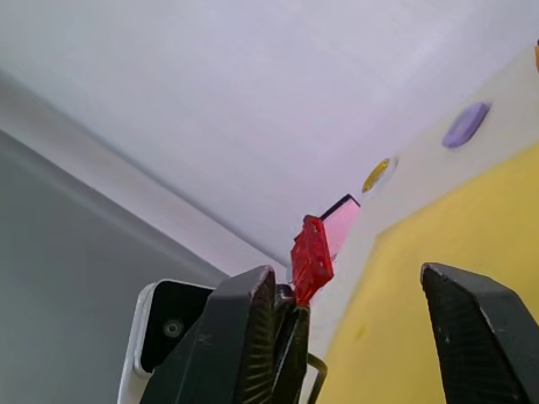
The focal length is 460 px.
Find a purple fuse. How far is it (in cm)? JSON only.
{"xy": [464, 127], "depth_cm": 63.4}
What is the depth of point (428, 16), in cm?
81.0
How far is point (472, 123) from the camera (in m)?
0.620
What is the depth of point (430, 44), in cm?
84.4
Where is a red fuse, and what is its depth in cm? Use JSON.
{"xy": [320, 257], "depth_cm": 11.6}
